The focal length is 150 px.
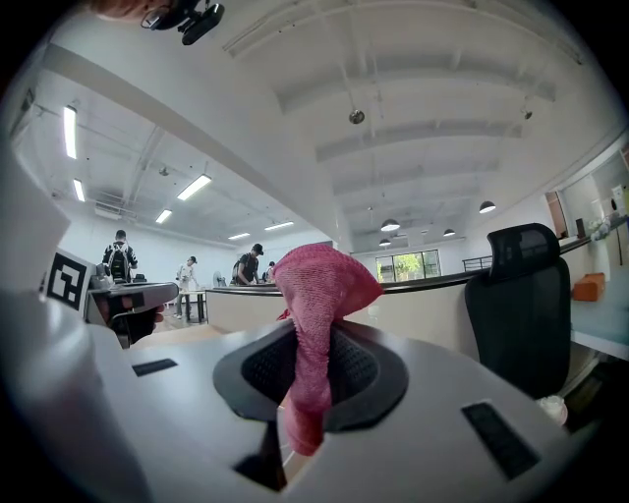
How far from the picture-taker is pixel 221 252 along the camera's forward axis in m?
5.69

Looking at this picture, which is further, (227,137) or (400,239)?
(400,239)

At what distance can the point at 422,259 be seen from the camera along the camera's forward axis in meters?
5.40

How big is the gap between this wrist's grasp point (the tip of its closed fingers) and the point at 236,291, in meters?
0.84

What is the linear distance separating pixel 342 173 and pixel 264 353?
13.499 feet

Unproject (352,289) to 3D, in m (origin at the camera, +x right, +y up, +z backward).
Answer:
(0.026, -0.030, -0.103)

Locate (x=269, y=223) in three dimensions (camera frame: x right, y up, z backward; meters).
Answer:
(-1.783, 0.930, -5.476)

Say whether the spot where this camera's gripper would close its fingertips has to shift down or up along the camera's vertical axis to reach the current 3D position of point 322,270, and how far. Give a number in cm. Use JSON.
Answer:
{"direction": "up", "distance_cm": 3.8}

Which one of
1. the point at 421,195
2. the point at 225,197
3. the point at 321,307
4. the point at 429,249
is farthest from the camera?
the point at 429,249

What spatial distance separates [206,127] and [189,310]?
13.803 ft

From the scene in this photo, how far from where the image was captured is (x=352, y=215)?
5670mm

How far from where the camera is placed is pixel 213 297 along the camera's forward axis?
2.796 ft

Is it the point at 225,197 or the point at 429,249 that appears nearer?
the point at 225,197

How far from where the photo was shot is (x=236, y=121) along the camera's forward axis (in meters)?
1.08

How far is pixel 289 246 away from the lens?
5823 mm

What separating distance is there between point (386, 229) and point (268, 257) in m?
4.53

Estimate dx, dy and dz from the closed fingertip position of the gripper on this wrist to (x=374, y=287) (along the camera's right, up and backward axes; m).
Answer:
(0.052, 0.023, -0.001)

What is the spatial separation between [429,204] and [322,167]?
178.93 inches

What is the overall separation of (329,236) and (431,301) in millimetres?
3598

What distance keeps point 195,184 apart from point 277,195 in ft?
6.00

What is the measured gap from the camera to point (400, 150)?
2.78 m

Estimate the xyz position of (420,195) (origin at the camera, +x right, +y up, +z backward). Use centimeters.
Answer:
(355.5, 181.7, -434.1)

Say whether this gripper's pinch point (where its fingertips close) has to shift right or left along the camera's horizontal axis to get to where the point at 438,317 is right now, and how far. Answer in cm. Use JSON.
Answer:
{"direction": "right", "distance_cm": 43.6}

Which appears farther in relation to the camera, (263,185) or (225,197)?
(225,197)

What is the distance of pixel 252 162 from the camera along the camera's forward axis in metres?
1.31

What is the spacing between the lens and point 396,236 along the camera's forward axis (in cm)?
588.0

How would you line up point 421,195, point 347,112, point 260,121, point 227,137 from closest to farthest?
point 227,137 → point 260,121 → point 347,112 → point 421,195
